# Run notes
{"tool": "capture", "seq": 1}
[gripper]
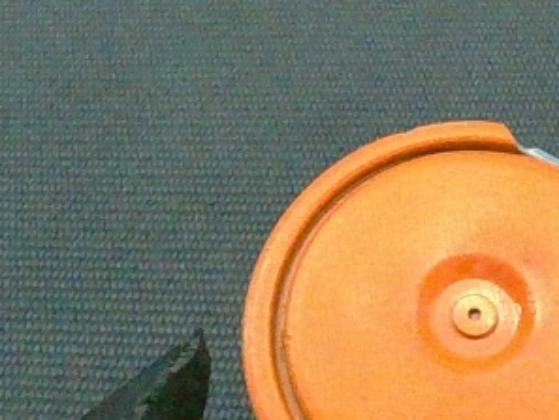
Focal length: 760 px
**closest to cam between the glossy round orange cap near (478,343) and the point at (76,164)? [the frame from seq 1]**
glossy round orange cap near (478,343)

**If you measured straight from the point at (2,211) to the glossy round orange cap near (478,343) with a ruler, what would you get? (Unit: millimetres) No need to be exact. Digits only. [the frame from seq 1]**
144

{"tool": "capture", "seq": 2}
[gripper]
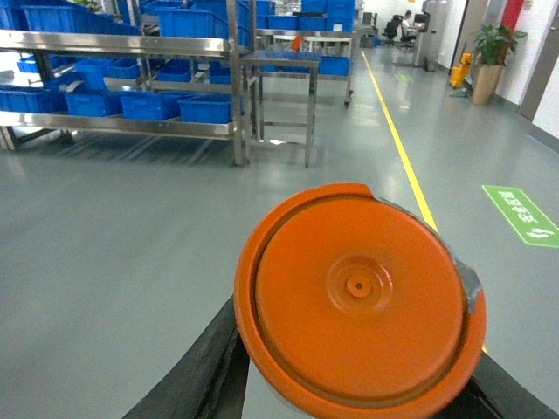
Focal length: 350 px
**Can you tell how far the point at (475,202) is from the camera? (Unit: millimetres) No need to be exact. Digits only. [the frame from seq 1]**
79

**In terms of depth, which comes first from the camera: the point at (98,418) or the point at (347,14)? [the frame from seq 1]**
point at (98,418)

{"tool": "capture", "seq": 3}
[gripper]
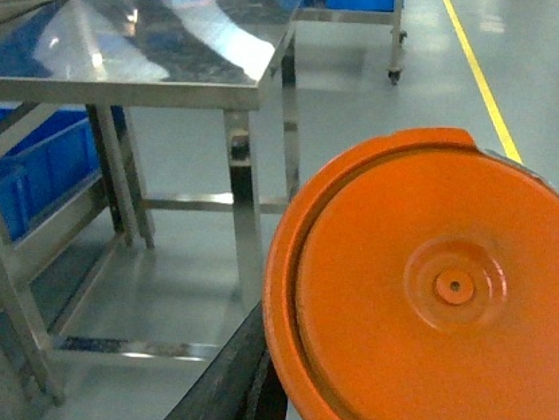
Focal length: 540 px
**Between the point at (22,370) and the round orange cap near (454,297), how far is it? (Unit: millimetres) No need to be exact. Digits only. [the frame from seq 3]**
1487

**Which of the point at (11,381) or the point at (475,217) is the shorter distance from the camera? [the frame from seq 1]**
point at (475,217)

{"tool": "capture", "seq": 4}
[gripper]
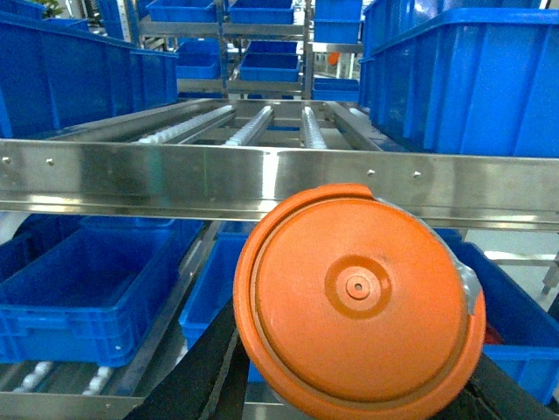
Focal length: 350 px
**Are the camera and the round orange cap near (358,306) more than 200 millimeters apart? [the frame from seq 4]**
No

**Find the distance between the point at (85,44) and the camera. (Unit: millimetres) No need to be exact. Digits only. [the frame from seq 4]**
640

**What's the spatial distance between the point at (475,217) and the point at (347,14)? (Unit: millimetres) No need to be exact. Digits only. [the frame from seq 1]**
137

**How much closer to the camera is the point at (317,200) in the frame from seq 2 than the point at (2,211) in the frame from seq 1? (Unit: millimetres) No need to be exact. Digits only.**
119

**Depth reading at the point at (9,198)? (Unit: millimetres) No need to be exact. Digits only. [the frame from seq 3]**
1266

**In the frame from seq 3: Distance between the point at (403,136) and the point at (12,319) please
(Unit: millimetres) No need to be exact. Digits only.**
1193

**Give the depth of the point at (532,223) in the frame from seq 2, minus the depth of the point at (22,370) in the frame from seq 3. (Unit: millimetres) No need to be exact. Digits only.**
650

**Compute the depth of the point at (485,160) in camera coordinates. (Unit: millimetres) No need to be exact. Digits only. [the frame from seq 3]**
67

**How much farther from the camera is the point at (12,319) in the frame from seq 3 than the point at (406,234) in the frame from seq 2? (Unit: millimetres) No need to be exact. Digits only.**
1053

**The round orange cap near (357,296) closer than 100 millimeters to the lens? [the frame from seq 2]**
Yes

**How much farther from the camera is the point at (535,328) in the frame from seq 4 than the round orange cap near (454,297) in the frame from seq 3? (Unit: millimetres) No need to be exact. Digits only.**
745

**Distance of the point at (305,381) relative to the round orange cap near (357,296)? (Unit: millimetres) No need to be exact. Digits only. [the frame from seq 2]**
18

